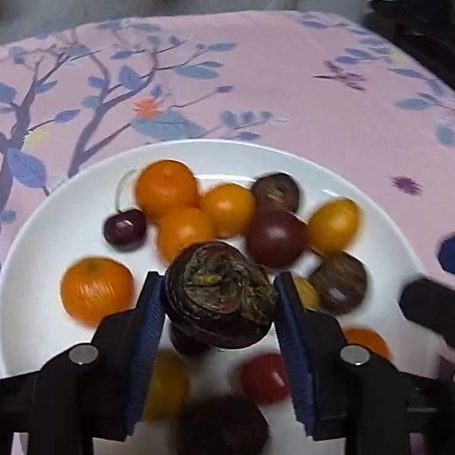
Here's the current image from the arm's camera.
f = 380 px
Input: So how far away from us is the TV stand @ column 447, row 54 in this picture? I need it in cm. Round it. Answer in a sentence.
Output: The distance from the camera to the TV stand @ column 447, row 54 is 93 centimetres.
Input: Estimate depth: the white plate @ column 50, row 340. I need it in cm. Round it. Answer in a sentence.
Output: In camera coordinates, the white plate @ column 50, row 340 has a depth of 19 centimetres.
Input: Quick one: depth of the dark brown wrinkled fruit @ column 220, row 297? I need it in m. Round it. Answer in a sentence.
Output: Looking through the camera, the dark brown wrinkled fruit @ column 220, row 297 is about 0.10 metres away.
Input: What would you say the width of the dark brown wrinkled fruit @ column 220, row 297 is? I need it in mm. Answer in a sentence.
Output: To grasp the dark brown wrinkled fruit @ column 220, row 297, the gripper must open about 32 millimetres.
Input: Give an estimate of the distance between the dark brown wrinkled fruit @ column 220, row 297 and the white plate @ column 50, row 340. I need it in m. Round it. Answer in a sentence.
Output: The distance separating the dark brown wrinkled fruit @ column 220, row 297 and the white plate @ column 50, row 340 is roughly 0.14 metres.
